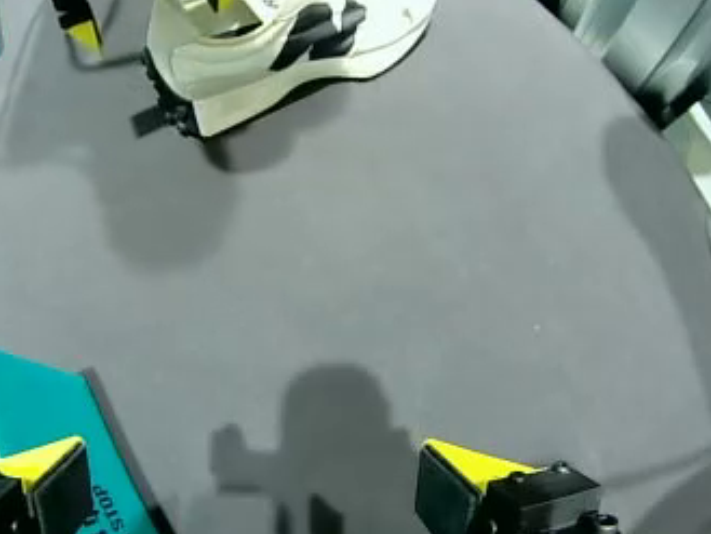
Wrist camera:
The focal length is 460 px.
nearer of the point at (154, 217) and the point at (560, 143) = the point at (154, 217)
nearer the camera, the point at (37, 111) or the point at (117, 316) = the point at (117, 316)
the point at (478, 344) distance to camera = 12.6 in
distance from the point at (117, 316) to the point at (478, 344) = 10.3 in
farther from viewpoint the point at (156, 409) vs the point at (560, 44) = the point at (560, 44)
